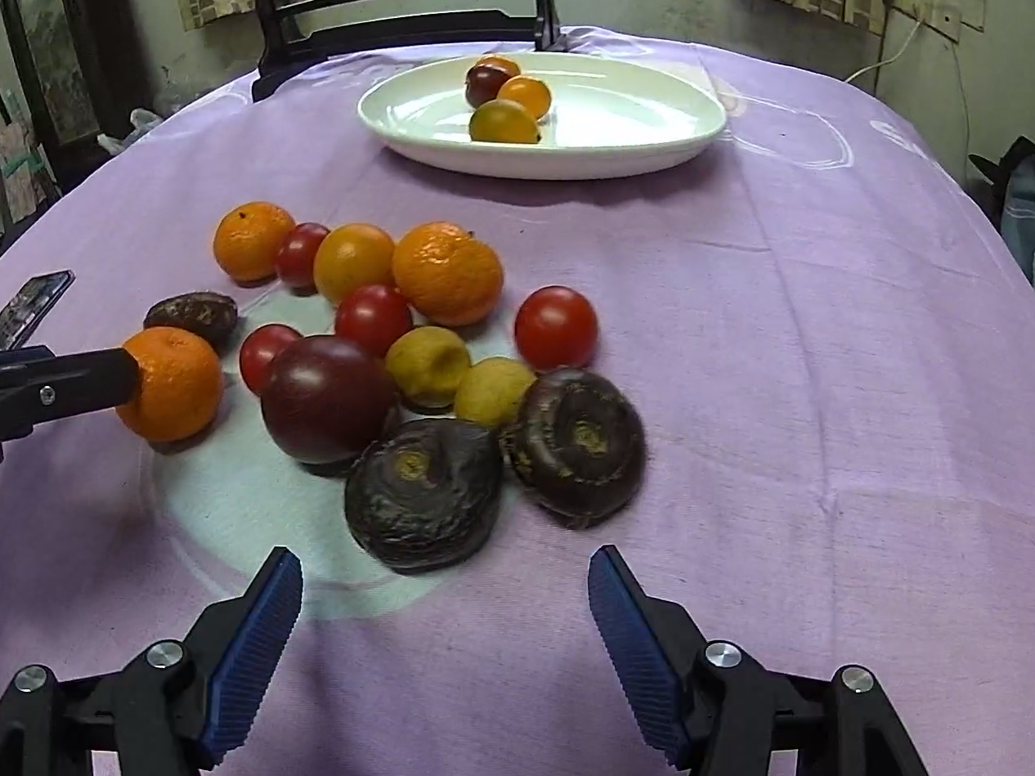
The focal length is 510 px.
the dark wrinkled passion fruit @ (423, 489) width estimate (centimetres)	4.2
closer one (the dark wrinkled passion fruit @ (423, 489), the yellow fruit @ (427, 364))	dark wrinkled passion fruit
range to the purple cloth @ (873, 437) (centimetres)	13.6
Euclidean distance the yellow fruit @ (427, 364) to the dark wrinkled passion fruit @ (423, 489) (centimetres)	4.5
